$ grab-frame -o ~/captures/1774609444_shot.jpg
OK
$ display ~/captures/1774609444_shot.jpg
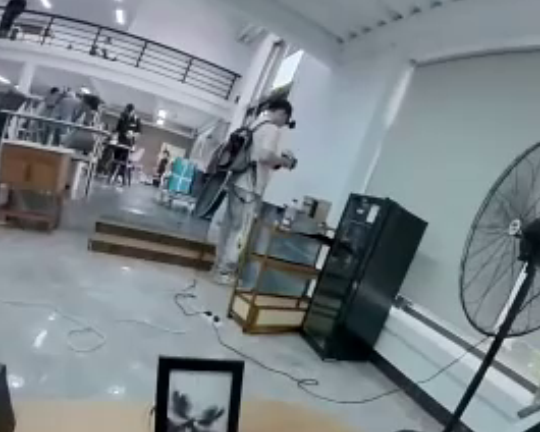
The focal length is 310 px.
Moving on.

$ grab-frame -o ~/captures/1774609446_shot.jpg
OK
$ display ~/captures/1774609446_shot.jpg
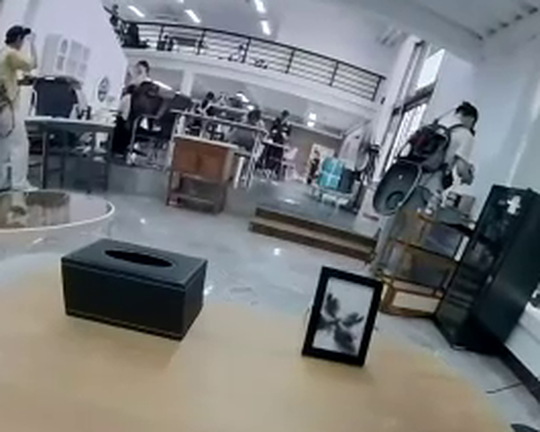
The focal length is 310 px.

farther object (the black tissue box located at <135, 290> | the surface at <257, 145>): the surface at <257, 145>
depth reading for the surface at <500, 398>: 1.11 m
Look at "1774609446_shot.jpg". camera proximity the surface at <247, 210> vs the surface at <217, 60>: the surface at <247, 210>
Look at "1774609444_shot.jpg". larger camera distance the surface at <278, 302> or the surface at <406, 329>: the surface at <278, 302>
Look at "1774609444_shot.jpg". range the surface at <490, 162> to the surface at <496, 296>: 1.37 m
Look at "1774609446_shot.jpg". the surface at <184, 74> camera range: 5.40 m
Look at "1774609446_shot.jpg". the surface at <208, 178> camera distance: 3.83 m
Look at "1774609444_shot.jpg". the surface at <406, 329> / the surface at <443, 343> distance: 0.28 m
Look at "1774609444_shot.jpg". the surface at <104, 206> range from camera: 3.96 m
